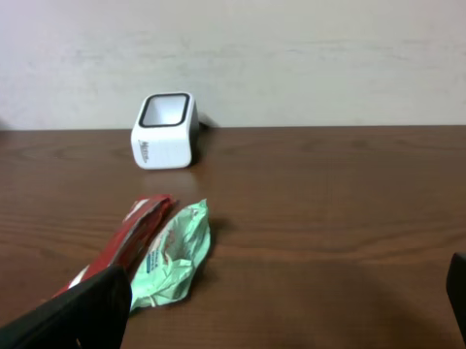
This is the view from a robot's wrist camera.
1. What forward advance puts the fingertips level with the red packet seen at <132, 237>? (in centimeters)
The red packet seen at <132, 237> is 18.8 cm ahead.
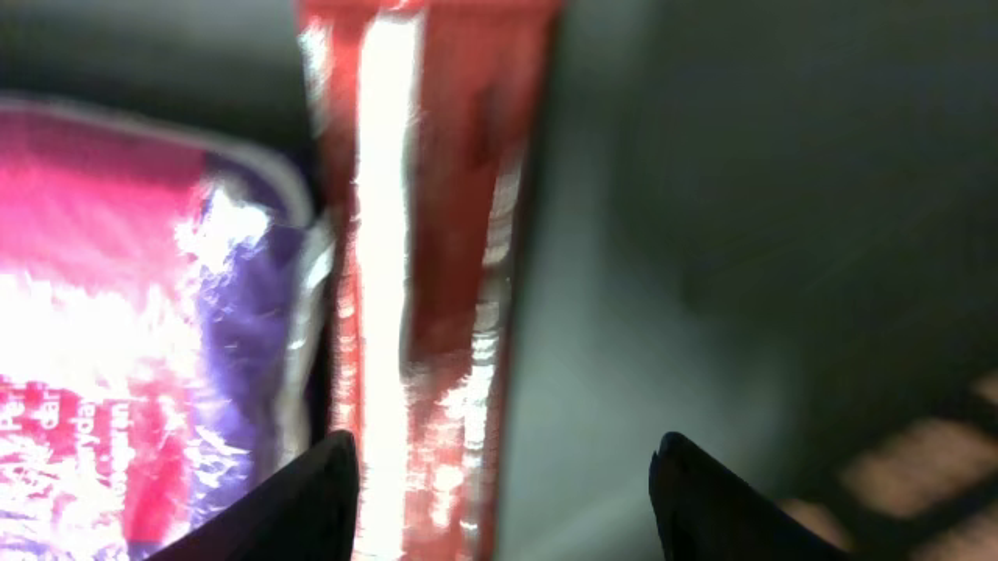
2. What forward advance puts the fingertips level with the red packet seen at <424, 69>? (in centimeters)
The red packet seen at <424, 69> is 4.2 cm ahead.
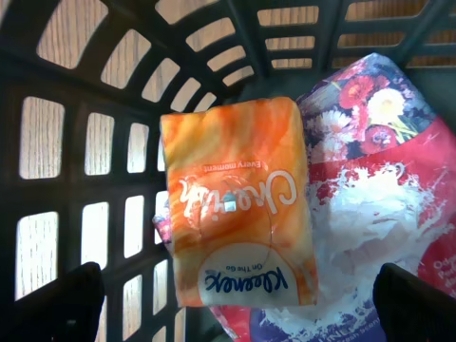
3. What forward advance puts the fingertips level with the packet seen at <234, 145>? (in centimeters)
The packet seen at <234, 145> is 3.8 cm ahead.
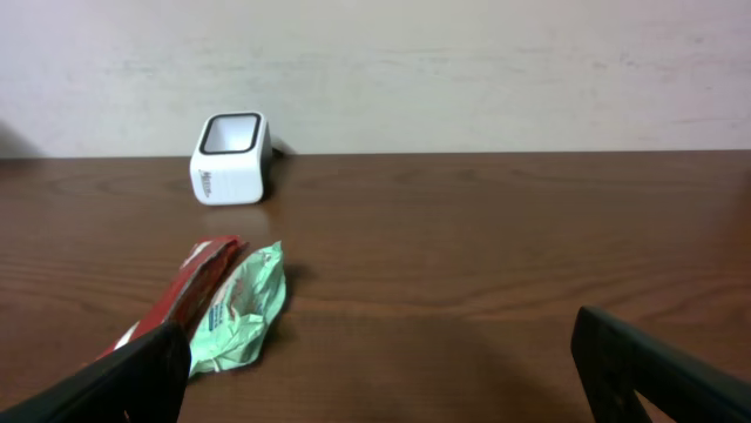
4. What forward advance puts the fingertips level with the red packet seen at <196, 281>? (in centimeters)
The red packet seen at <196, 281> is 19.6 cm ahead.
